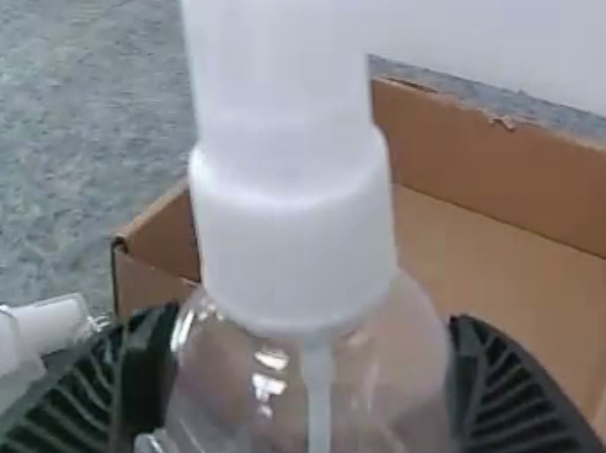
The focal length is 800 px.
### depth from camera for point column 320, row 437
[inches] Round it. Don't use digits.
Four inches.

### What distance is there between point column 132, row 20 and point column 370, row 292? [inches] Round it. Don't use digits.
Eighteen inches.

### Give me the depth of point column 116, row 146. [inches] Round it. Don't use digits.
Sixteen inches.

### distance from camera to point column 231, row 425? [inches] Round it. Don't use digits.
Four inches.

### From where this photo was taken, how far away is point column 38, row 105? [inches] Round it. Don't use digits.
Seventeen inches.

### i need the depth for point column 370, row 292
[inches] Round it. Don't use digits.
Four inches.

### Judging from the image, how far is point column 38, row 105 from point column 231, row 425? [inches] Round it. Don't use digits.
Fourteen inches.

